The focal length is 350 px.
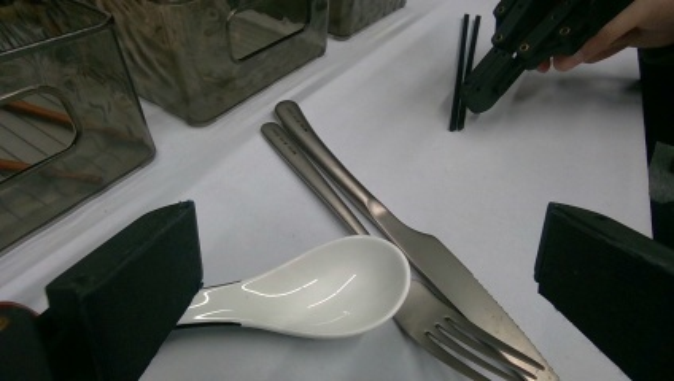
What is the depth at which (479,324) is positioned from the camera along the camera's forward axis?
0.474 ft

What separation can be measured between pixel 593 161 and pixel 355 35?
233 millimetres

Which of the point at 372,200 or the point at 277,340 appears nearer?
the point at 277,340

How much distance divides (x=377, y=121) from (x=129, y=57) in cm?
16.6

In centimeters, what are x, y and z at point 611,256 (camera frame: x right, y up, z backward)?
(5.2, -1.3, -6.5)

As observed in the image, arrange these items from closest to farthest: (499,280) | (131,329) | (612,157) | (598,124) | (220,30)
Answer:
1. (131,329)
2. (499,280)
3. (220,30)
4. (612,157)
5. (598,124)

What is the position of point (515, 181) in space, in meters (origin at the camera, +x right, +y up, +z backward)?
(0.113, 0.006, -0.217)

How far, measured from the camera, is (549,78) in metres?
0.32

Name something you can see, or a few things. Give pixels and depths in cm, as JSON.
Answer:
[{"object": "white spoon", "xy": [318, 289], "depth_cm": 14.4}]

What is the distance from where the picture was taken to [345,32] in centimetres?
32.8

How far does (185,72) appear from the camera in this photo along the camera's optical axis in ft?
0.65

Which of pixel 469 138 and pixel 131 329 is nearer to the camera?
pixel 131 329

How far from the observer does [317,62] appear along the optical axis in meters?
0.30

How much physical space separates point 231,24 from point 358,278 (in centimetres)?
16.3

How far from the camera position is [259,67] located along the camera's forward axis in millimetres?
241

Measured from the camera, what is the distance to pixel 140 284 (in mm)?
65

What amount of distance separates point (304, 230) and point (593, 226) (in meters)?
0.13

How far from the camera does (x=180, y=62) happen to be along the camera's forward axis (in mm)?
193
